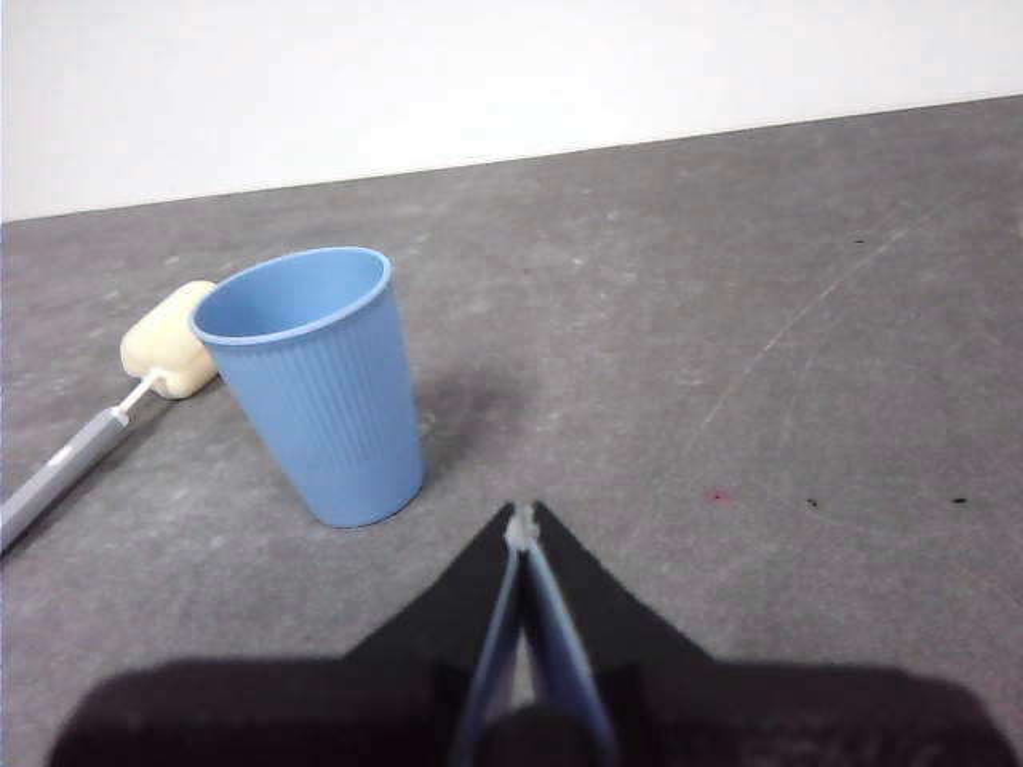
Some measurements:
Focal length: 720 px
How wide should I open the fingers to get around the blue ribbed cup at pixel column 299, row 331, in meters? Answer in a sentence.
The true width of the blue ribbed cup at pixel column 299, row 331 is 0.070 meters.
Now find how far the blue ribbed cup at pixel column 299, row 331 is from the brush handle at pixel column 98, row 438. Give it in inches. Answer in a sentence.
A straight line from the brush handle at pixel column 98, row 438 to the blue ribbed cup at pixel column 299, row 331 would be 8.3 inches long.
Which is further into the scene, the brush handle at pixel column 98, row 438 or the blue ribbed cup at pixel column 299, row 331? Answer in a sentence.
In terms of distance to the camera, between the brush handle at pixel column 98, row 438 and the blue ribbed cup at pixel column 299, row 331 the larger belongs to the brush handle.
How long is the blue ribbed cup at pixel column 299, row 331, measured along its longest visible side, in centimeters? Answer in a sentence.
In real life, the blue ribbed cup at pixel column 299, row 331 is about 12.1 centimeters long.
